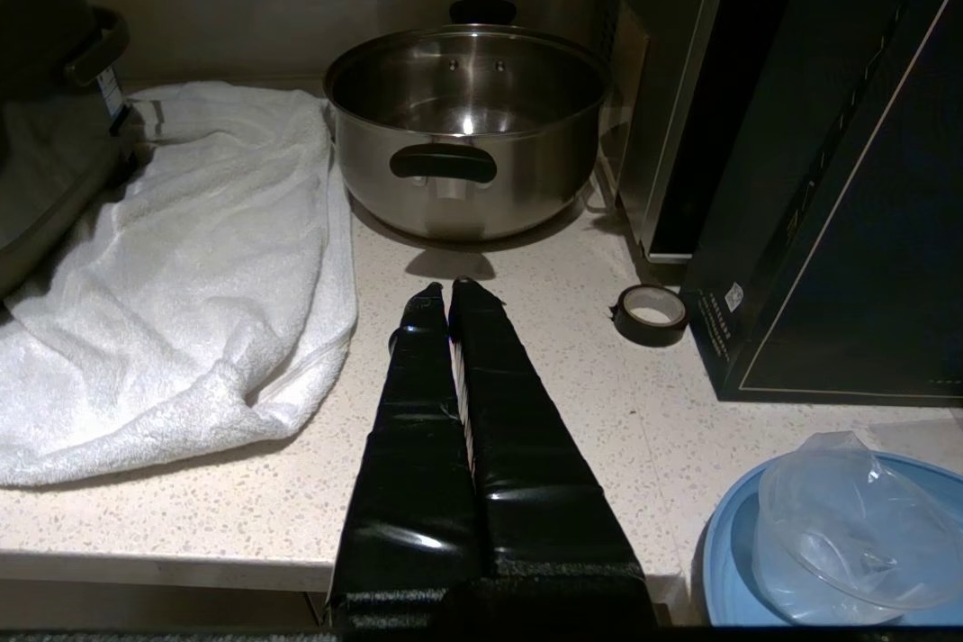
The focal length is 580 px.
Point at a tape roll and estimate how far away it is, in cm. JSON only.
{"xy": [643, 298], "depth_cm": 44.7}
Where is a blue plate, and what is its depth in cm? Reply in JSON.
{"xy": [735, 606], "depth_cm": 28.5}
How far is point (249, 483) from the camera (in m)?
0.361
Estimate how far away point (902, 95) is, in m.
0.262
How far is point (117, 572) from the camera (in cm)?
34.6
